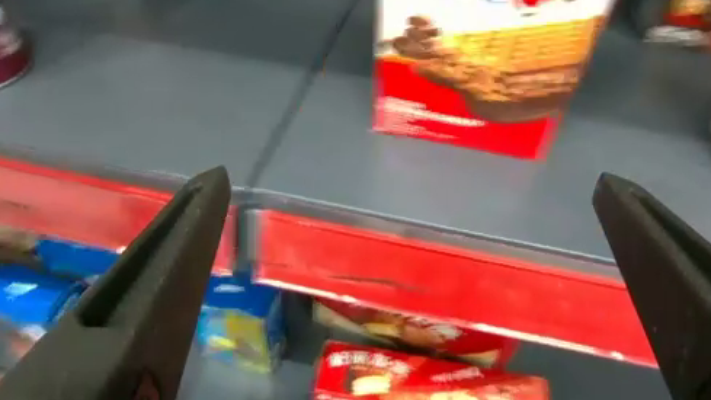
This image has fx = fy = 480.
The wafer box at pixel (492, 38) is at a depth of 23.3 cm.
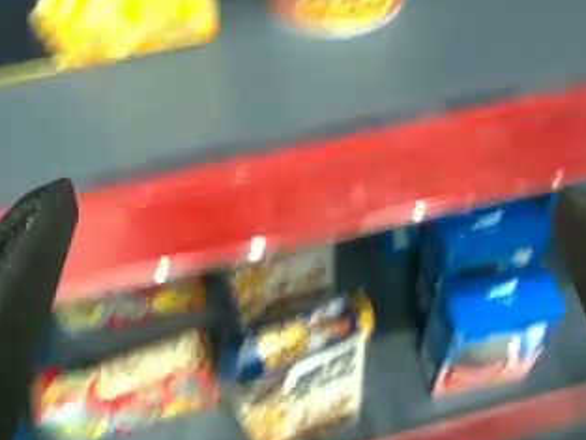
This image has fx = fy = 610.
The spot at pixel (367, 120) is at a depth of 24.9 cm.
